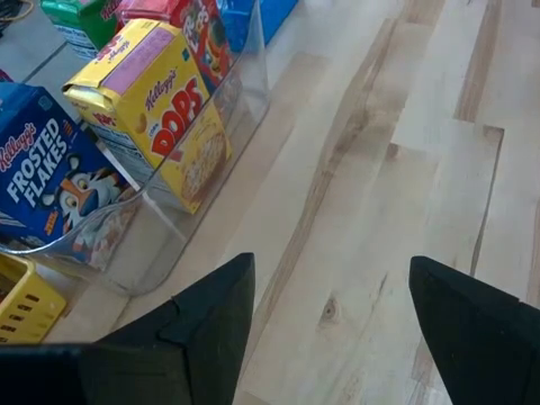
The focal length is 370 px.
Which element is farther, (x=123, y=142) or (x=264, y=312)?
(x=264, y=312)

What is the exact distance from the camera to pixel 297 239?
0.918ft

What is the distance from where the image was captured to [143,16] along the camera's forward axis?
25.1cm

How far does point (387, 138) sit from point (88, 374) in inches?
12.25

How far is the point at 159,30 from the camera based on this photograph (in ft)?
0.75

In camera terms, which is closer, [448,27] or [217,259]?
[217,259]

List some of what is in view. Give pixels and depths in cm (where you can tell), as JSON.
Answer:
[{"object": "blue box", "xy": [21, 169], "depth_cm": 22.2}, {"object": "clear bin", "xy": [191, 230]}, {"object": "yellow box", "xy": [168, 107], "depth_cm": 24.3}]

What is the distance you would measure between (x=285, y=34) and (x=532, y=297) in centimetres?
35.9

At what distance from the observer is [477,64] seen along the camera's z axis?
342 mm

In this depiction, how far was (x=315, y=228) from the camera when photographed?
0.923 ft

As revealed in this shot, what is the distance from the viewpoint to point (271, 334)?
24.6 centimetres

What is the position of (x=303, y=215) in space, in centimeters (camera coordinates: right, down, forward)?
(2.7, 1.0, 29.0)

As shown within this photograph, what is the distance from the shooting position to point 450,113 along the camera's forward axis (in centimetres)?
31.6

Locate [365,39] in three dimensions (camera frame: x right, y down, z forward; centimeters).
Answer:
(10.4, -17.7, 39.0)

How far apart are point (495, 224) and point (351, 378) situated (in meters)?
0.15

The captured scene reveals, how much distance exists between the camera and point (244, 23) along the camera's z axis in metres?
0.36

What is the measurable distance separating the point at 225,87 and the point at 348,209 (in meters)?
0.14

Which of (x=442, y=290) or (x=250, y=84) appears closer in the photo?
(x=442, y=290)
